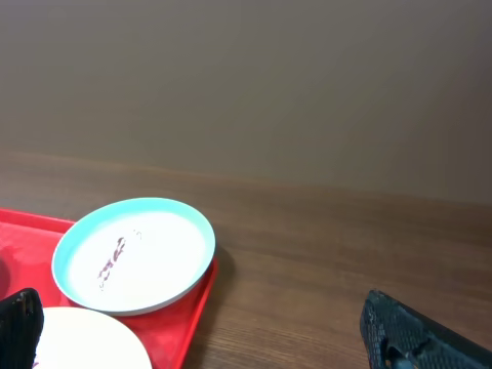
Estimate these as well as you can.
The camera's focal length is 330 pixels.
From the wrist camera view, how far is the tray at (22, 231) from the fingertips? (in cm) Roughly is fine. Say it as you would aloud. forty-five centimetres
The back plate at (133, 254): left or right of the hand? left
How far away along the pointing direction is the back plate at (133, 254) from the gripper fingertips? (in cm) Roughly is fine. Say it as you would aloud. twenty-six centimetres
